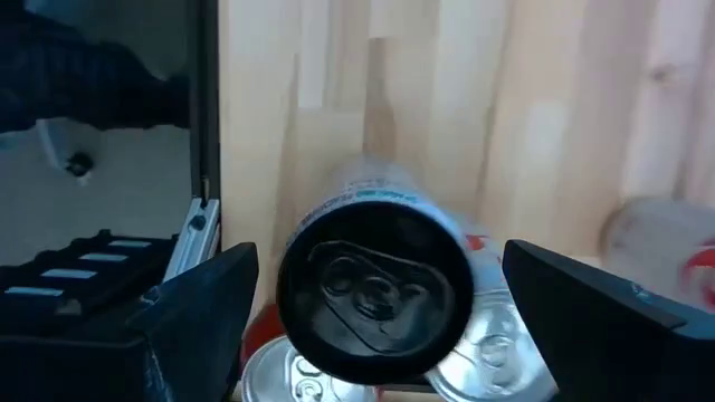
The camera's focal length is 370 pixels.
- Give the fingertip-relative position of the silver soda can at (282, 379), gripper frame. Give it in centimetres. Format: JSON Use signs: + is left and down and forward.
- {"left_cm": 3.9, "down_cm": 6.0, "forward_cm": 1.2}
